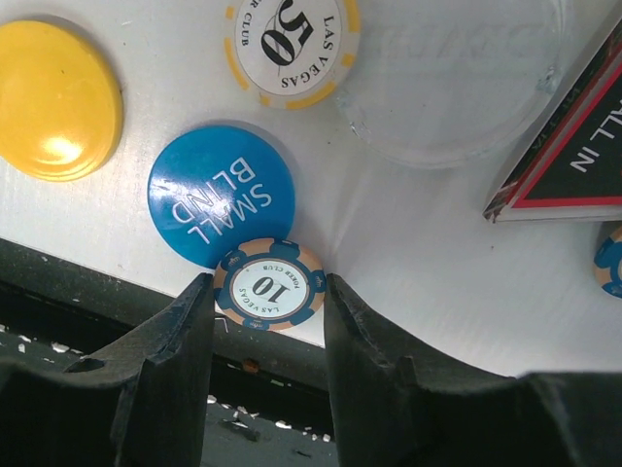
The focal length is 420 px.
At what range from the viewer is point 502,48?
119 mm

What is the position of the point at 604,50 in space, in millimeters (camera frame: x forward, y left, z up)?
(118, -78, 49)

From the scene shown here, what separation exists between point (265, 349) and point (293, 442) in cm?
4.2

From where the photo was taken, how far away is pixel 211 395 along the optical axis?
17.7 centimetres

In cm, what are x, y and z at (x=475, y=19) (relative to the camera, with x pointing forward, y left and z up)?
(11.7, -4.4, 5.8)

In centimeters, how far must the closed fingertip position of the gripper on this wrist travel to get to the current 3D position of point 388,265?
4.2

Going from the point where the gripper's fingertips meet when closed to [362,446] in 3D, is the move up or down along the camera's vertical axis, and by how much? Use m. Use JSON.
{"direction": "down", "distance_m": 0.023}

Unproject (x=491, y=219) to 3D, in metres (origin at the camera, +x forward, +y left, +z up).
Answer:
(0.136, -0.056, 0.004)

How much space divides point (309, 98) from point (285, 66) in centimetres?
1.1

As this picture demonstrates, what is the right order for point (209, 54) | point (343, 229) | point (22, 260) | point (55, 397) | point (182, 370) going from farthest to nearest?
point (22, 260) > point (343, 229) > point (209, 54) > point (182, 370) > point (55, 397)

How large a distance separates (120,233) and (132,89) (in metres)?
0.052

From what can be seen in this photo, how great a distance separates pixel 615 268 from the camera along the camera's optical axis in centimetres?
14.0

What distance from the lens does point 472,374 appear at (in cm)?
7.0

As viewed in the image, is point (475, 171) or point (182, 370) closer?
point (182, 370)

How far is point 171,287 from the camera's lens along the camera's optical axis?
0.515ft

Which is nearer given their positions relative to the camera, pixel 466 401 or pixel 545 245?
pixel 466 401

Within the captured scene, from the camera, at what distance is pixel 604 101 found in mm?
121

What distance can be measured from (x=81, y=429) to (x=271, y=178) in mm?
100

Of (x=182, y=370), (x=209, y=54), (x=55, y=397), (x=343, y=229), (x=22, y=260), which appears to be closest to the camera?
(x=55, y=397)

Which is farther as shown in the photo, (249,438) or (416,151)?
(249,438)

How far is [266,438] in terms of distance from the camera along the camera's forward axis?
18.3cm

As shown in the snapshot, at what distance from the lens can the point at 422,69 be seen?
0.122m

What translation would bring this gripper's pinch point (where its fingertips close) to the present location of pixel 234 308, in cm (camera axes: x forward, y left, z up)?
(0.2, 1.3, -1.0)

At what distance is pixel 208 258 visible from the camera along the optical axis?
5.74 inches

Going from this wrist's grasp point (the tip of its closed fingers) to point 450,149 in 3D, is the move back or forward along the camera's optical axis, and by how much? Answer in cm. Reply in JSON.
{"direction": "back", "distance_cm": 1.9}

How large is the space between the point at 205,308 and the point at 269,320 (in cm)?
5.3

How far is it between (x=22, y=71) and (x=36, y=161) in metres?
0.028
